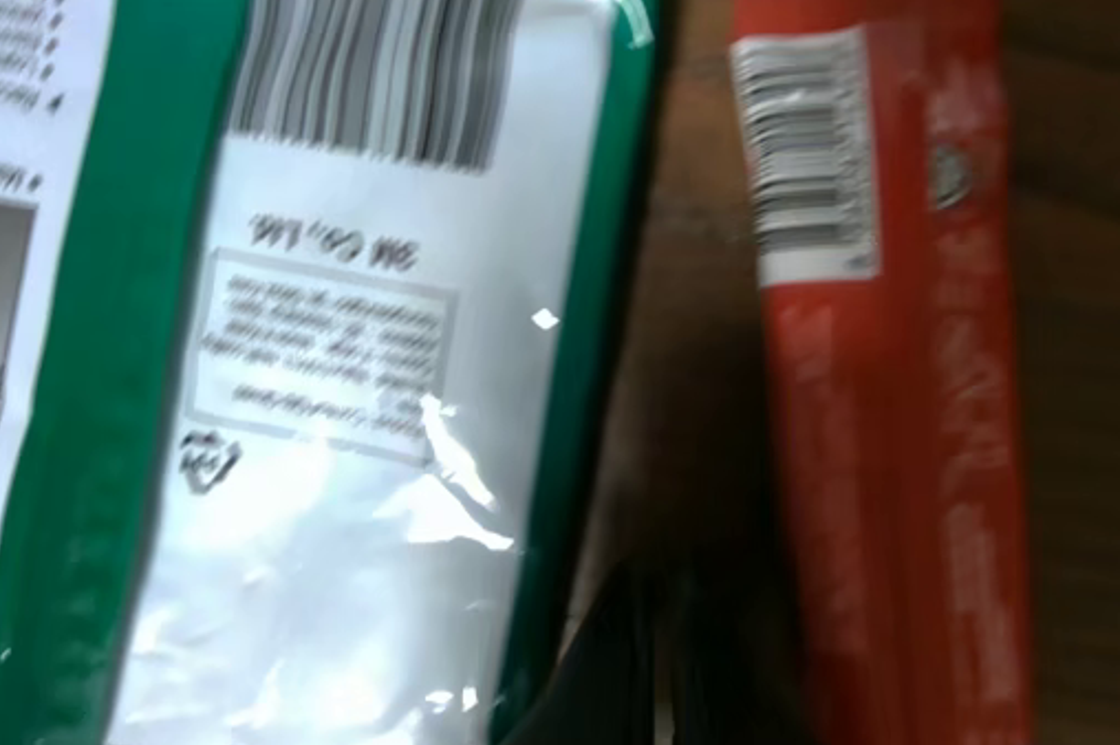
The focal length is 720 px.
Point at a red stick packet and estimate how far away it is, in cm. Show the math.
Pixel: (867, 87)
Opposite edges: (773, 372), (1013, 360)
Size in pixels = sqrt((1013 - 773)**2 + (372 - 360)**2) = 240 px
Real size ~ 2.9 cm
Depth = focal length * real size / size in pixels = 720 * 2.9 / 240 = 8.7 cm
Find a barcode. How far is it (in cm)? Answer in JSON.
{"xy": [373, 76], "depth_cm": 9.1}
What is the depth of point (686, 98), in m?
0.099
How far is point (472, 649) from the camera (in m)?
0.090
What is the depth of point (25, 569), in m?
0.093
